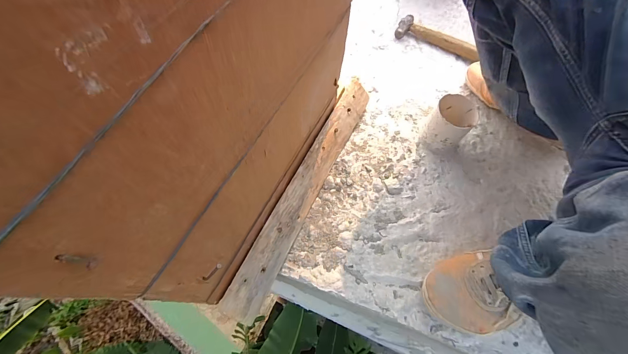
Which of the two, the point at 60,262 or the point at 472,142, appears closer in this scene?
the point at 60,262

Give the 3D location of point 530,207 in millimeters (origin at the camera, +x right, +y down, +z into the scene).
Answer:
(404, 57, 514)

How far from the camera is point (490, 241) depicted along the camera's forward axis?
0.479m

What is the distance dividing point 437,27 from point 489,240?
1.806ft

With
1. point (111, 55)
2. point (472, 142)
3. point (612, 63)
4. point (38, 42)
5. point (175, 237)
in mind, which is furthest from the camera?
point (472, 142)

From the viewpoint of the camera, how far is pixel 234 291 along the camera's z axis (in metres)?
0.395

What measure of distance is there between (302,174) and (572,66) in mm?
372

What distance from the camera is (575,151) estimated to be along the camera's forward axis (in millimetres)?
382

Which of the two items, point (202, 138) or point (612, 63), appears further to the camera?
point (612, 63)

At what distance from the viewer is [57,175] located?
110mm

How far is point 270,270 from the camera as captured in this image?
427mm

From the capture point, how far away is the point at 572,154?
401 millimetres

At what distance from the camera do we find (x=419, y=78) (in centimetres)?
64.1

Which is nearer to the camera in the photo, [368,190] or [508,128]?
[368,190]

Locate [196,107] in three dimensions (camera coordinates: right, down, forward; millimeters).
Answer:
(-74, -44, 173)

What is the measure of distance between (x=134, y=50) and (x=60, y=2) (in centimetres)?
3.1

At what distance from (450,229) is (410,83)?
0.337 meters

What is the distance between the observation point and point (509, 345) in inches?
16.28

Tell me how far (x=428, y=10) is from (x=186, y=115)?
812 millimetres

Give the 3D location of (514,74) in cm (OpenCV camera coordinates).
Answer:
(34.9, -17.8, 48.1)

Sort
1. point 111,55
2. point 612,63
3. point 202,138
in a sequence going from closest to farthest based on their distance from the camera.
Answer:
point 111,55 < point 202,138 < point 612,63

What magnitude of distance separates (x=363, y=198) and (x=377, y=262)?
4.38 inches

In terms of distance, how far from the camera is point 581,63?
313 millimetres
